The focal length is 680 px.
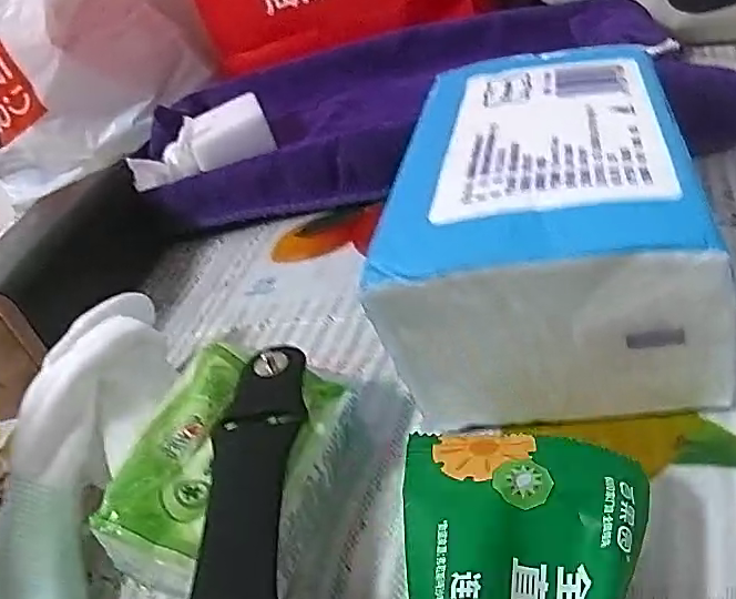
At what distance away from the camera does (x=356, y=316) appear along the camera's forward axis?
0.857 feet

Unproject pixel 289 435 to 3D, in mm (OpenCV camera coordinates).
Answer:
(-21, 35, 177)

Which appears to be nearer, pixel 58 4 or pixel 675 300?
pixel 675 300

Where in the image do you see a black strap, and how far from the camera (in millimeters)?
(242, 500), 164 millimeters

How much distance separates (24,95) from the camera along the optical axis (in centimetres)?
53.4

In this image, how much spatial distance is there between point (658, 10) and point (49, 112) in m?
0.482

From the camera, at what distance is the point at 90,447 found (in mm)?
213

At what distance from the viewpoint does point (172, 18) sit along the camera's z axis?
23.72 inches

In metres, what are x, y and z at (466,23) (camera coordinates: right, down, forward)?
(0.060, -0.203, 0.466)

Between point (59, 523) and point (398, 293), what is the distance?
0.131m

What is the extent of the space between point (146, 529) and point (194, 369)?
0.186 ft

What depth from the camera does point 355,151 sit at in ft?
1.058

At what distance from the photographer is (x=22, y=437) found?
0.686 feet

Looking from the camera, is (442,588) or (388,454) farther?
(388,454)

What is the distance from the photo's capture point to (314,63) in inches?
20.17

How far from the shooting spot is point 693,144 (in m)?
0.285

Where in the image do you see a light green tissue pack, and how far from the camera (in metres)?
(196, 456), 0.181 metres

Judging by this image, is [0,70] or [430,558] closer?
[430,558]

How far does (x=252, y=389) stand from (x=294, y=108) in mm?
363

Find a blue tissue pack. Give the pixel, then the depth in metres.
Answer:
[558, 265], 0.152 metres
